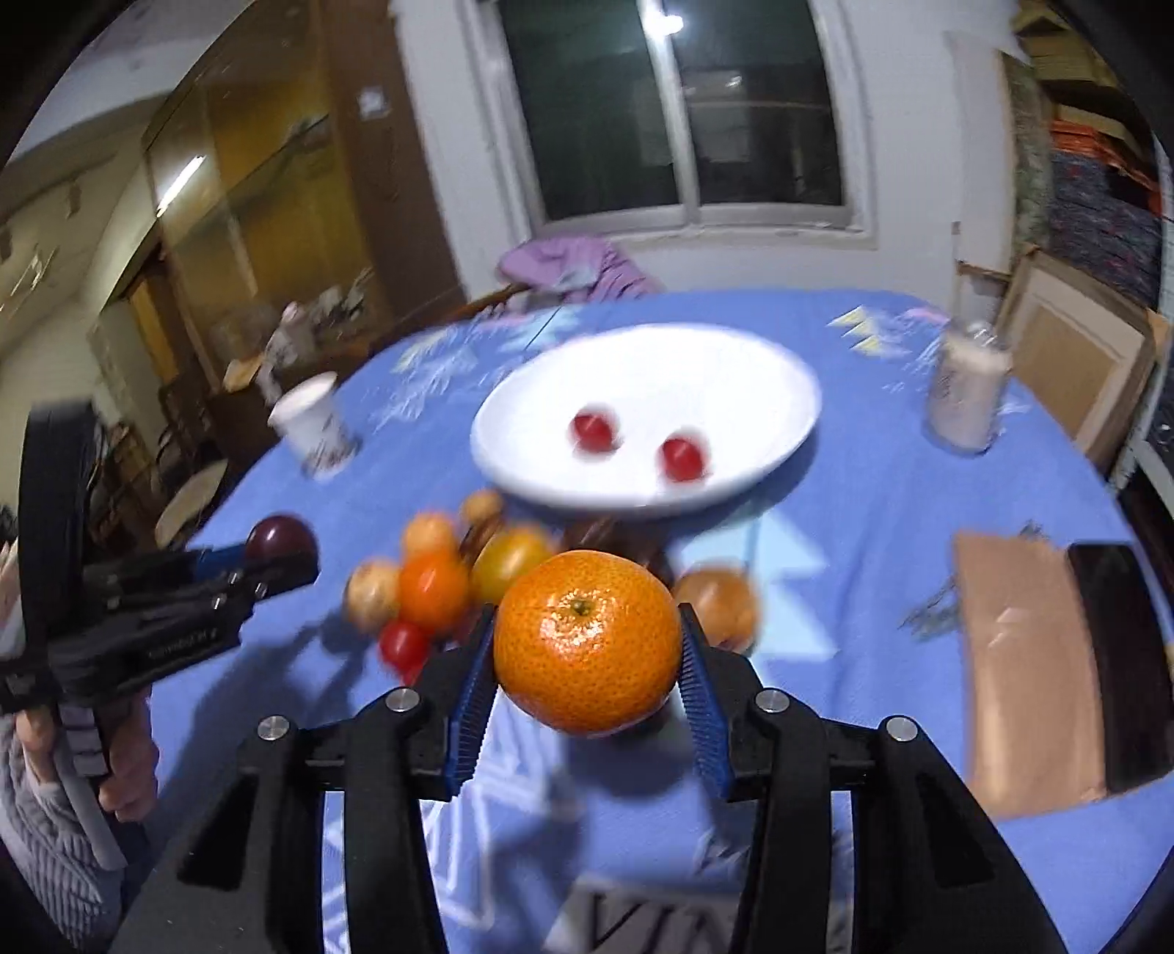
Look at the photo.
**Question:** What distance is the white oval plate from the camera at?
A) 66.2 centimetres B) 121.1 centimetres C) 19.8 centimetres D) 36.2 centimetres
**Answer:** D) 36.2 centimetres

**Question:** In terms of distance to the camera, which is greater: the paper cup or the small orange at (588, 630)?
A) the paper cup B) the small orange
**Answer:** A) the paper cup

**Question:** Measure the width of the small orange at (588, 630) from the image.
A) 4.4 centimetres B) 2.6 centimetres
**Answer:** A) 4.4 centimetres

